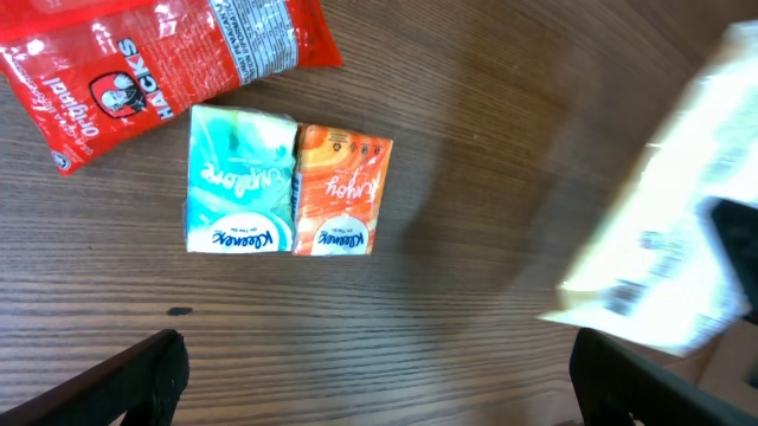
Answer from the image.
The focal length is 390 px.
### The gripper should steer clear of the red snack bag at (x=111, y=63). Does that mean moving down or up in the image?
Down

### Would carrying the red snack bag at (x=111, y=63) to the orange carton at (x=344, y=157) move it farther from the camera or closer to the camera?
Farther

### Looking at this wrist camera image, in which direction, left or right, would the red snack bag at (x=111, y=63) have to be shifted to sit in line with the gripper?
Right

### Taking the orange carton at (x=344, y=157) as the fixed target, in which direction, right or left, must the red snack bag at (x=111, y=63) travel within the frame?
Right

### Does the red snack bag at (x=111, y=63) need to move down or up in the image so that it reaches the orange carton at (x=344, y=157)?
Down

